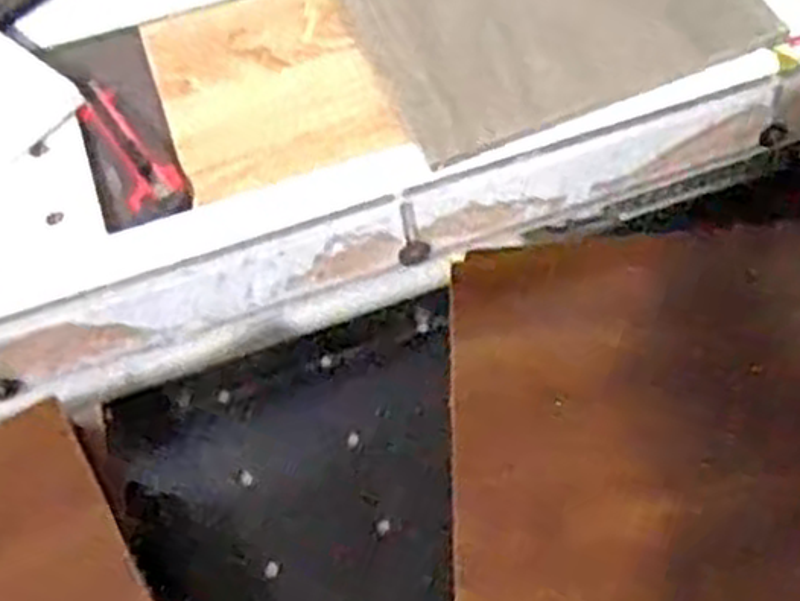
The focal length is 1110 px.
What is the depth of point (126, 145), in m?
0.800
